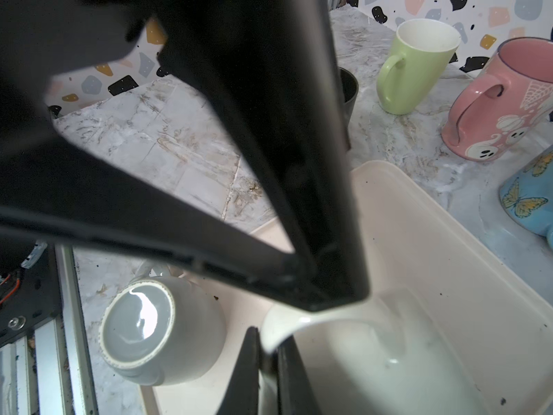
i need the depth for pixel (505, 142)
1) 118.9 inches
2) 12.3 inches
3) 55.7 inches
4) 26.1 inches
2)
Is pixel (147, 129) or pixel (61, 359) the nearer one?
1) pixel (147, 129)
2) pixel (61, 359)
2)
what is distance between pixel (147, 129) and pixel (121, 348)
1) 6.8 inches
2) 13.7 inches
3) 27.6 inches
2)
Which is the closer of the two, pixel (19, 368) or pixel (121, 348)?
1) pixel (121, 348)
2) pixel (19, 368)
1)
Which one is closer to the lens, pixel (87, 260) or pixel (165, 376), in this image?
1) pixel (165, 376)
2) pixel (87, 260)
1)
